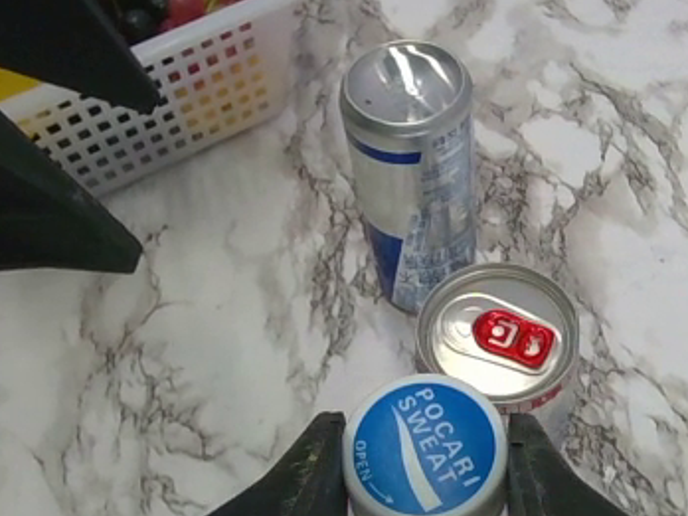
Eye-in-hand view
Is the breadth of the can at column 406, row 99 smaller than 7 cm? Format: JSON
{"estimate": true}
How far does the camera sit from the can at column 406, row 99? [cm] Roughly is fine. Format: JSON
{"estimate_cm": 29}
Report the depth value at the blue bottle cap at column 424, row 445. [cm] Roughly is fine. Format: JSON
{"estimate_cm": 13}
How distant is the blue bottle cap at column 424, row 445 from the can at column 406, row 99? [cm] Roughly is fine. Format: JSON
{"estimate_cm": 19}
